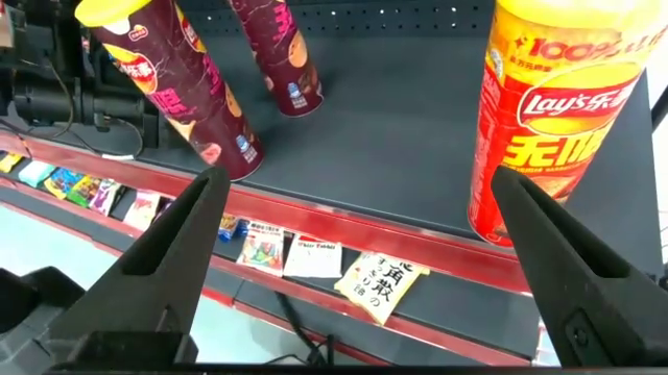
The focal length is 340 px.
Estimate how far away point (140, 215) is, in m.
0.999
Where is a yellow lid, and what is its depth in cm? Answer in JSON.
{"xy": [94, 16], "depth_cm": 23.6}
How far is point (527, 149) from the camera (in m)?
0.175
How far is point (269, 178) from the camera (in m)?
0.390
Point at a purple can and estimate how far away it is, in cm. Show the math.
Location: (277, 41)
Opposite edges: (257, 62), (304, 41)
Span in the image = sqrt((304 - 257)**2 + (62 - 41)**2) = 51 px
Actual span ~ 5.6 cm
Depth = focal length * actual span / span in the image = 340 * 5.6 / 51 = 37.3 cm
